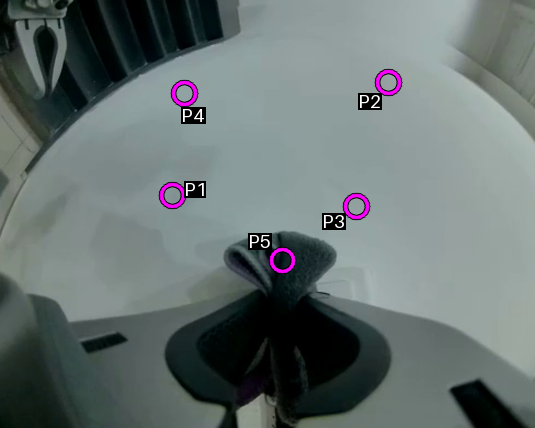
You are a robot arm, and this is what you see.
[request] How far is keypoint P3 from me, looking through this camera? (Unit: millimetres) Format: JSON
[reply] {"result_mm": 157}
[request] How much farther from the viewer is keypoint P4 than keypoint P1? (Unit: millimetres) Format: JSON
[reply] {"result_mm": 146}
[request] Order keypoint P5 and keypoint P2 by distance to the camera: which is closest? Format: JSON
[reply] {"result": "keypoint P5"}
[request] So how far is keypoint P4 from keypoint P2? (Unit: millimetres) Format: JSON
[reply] {"result_mm": 542}
